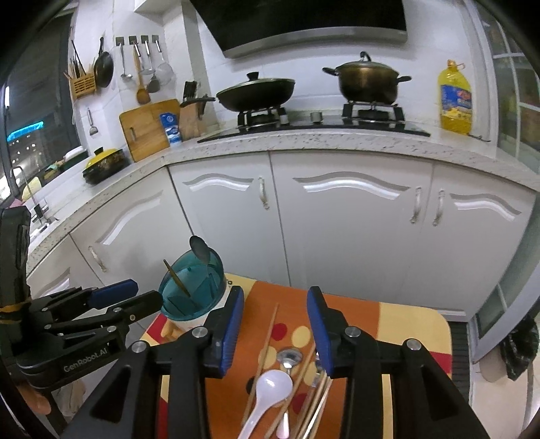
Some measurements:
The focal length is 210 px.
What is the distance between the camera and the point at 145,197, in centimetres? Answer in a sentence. The estimated depth of the point at 145,197 from the camera is 66.5 centimetres.
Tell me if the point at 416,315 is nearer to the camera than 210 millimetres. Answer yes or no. No
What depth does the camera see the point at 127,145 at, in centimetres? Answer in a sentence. Measured from the camera, the point at 127,145 is 75.4 centimetres away.
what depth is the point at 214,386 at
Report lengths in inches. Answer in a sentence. The range from the camera to the point at 214,386 is 10.6 inches.
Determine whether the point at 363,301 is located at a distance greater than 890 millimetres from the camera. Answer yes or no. No
